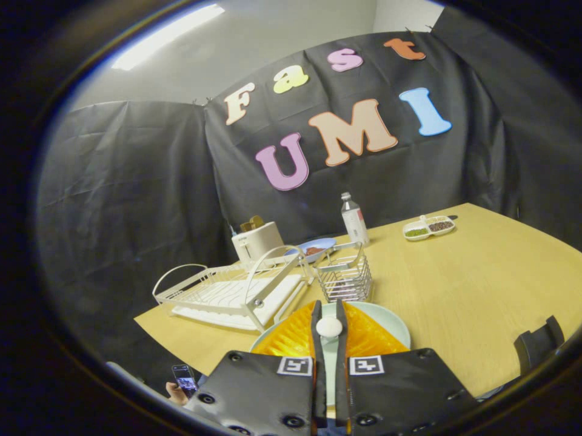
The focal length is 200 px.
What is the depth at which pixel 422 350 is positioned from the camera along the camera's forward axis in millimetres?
50

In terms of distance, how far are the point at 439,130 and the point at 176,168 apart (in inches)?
50.56

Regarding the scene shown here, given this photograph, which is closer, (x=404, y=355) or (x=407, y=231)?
(x=404, y=355)

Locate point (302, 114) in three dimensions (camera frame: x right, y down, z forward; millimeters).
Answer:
(31, -595, 875)

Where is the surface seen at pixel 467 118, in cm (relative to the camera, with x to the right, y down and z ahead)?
(68.2, -49.9, 46.6)

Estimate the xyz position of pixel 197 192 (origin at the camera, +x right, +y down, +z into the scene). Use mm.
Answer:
(-539, -167, 1033)

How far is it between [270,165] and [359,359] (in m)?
1.053

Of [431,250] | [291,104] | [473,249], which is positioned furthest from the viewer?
[291,104]

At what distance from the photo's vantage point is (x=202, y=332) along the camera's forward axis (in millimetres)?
311

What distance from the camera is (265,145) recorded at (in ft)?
3.330

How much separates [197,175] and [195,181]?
2.04 inches

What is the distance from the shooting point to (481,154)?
0.477 meters

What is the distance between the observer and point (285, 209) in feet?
3.456

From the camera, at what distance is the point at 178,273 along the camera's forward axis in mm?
809

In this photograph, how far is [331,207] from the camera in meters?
0.923

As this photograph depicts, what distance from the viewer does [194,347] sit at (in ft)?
0.849

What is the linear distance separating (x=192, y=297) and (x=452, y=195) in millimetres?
1042

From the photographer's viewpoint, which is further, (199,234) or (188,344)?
(199,234)

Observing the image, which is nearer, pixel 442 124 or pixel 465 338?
pixel 465 338

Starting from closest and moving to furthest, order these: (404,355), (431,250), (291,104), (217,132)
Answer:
(404,355), (431,250), (291,104), (217,132)

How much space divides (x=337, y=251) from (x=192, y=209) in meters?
0.807

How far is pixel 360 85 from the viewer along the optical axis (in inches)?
27.66

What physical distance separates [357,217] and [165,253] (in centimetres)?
84.8
